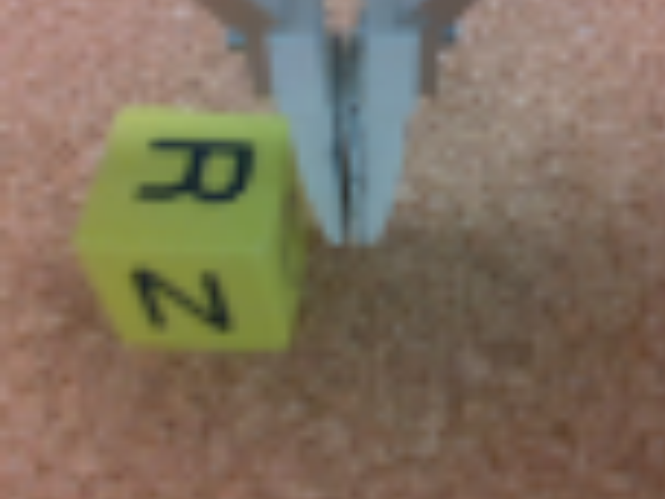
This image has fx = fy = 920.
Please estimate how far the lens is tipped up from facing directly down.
36°

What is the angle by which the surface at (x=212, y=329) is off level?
89°

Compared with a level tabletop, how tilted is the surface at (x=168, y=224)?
2°

